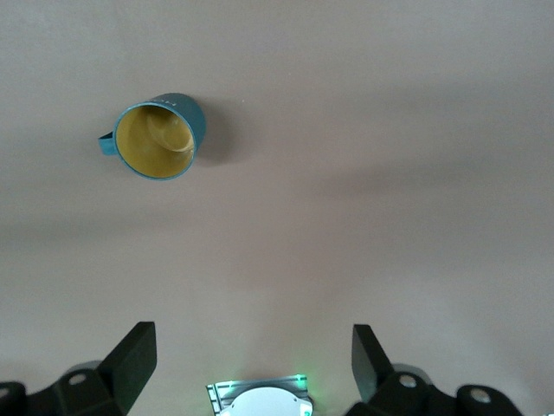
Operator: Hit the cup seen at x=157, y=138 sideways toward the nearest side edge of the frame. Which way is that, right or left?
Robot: left
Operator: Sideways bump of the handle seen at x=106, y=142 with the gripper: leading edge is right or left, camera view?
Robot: left
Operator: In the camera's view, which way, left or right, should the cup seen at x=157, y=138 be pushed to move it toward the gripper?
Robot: right
